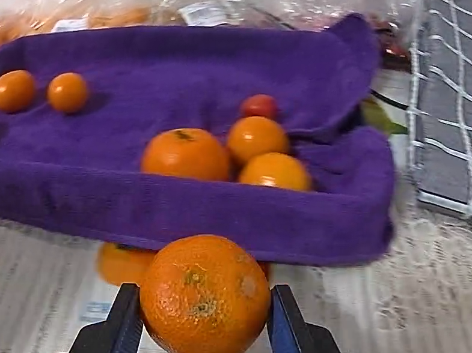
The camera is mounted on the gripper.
Is the large orange located at x=205, y=296 too wide to be grasped by fingers that can open only to 2 cm? Return a boolean.
=> True
Which vertical direction in the frame gets the large orange located at x=205, y=296 over to the small red fruit located at x=259, y=104?
=> Up
hey, quick one: if someone slid the small red fruit located at x=259, y=104 over to the large orange located at x=205, y=296, would it be getting closer to the camera or farther from it?
=> Closer
